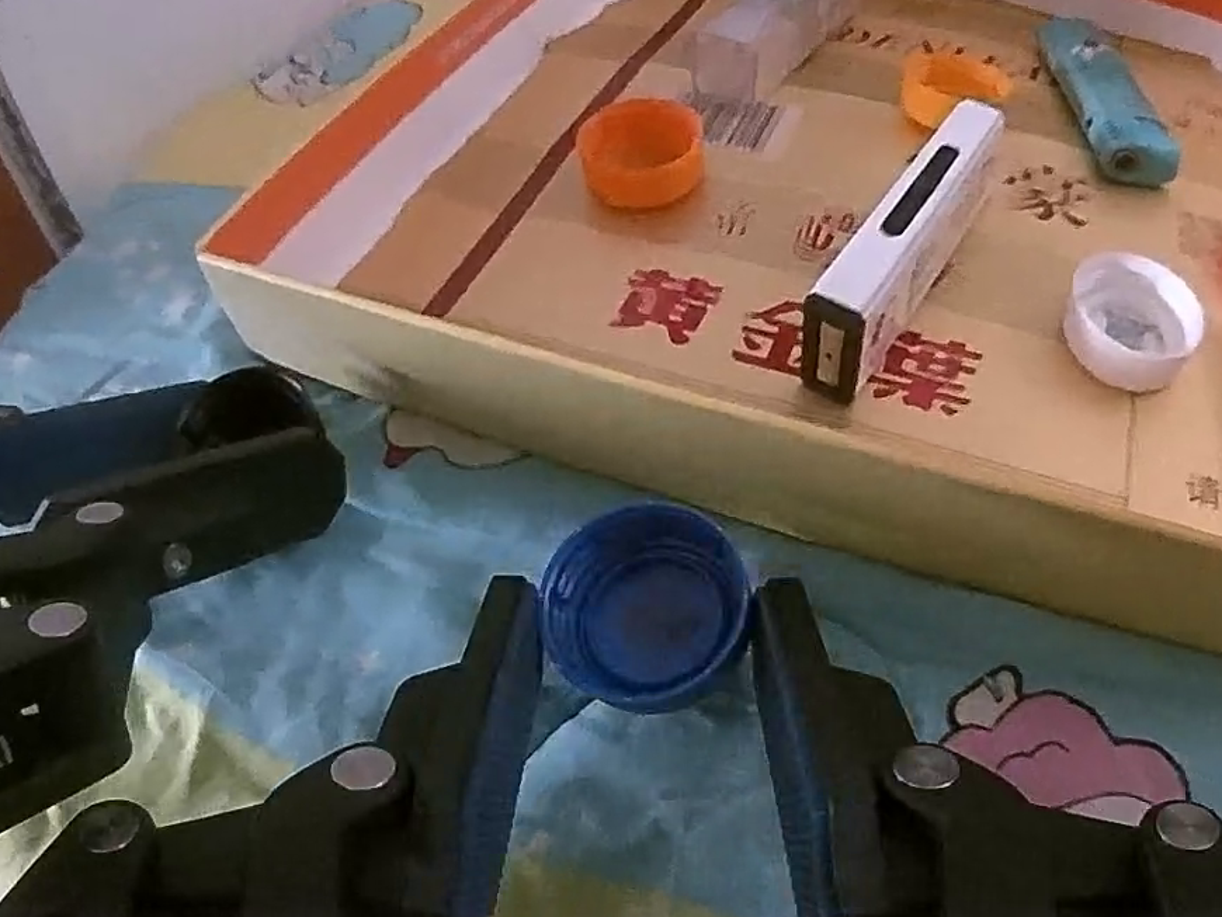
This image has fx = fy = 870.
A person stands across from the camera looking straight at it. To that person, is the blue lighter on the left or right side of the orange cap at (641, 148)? left
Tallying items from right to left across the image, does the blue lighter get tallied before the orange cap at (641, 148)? yes
